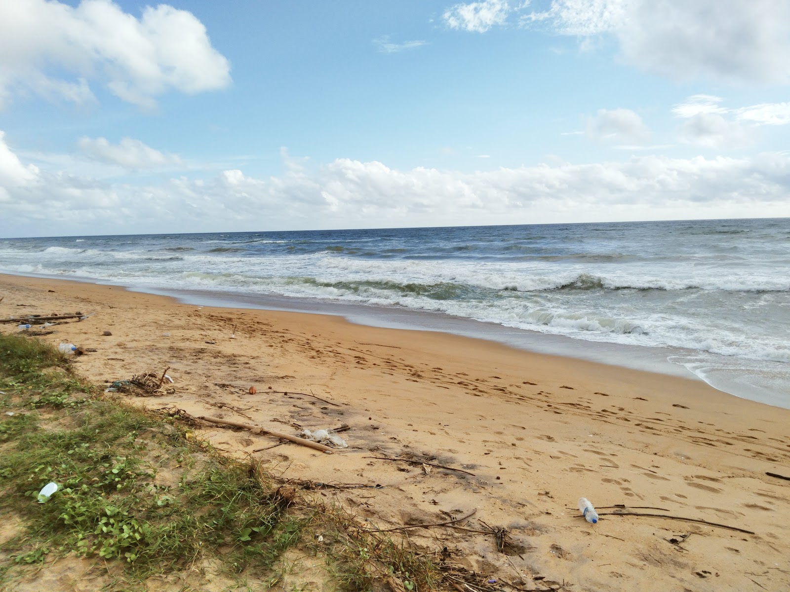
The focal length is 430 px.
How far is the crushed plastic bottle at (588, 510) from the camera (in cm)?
282.8
